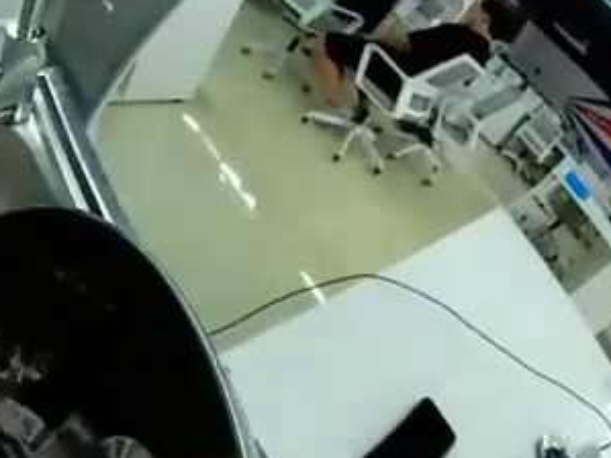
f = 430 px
* **the surface at <176, 201> camera depth:** 166.7 cm
* **depth gap the surface at <109, 3> vs the surface at <499, 438>:** 16.3 cm
* **sensor-to-surface at <379, 342> distance:** 53.7 cm
* **nearer item, the surface at <393, 281> vs the surface at <191, 166>:** the surface at <393, 281>
* **camera depth of the surface at <428, 82>:** 215.4 cm
* **3D distance between the surface at <109, 3> and the surface at <379, 342>:** 77.9 cm
